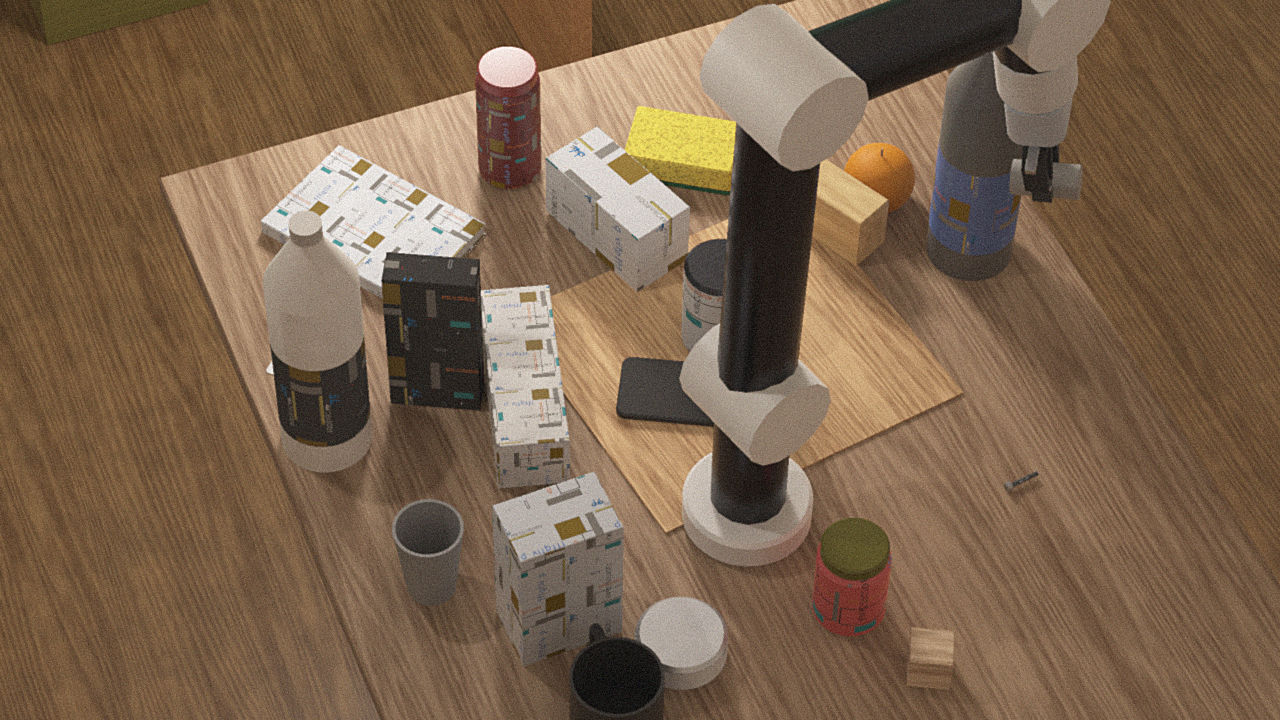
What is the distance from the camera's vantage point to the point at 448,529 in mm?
2937

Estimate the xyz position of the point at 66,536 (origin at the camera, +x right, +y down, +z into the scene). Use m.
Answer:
(-0.746, 0.230, 4.133)

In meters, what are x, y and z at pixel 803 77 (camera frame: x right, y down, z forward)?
(0.130, -0.224, 2.523)

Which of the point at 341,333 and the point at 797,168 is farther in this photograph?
the point at 341,333

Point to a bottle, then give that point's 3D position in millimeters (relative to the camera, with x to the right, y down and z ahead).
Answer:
[317, 349], at (-295, -10, 2910)

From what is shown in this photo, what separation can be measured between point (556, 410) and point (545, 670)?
259 mm

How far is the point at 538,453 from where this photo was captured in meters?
3.005

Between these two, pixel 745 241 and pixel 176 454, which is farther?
pixel 176 454

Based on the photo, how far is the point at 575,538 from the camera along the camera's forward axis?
9.202 ft

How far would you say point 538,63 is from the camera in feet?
15.248

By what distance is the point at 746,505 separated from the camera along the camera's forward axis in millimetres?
2952

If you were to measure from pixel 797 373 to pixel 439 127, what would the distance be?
2.199 feet

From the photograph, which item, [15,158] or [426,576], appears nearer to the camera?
[426,576]

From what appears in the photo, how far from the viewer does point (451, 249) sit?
3.214 m

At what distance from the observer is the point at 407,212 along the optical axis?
3.245 m

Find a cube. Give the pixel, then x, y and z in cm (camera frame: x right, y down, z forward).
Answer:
(930, 658), at (26.3, 27.1, 288.1)

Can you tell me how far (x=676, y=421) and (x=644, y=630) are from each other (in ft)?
0.878

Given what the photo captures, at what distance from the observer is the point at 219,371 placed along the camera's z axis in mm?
4311

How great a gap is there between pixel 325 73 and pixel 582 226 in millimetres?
1532
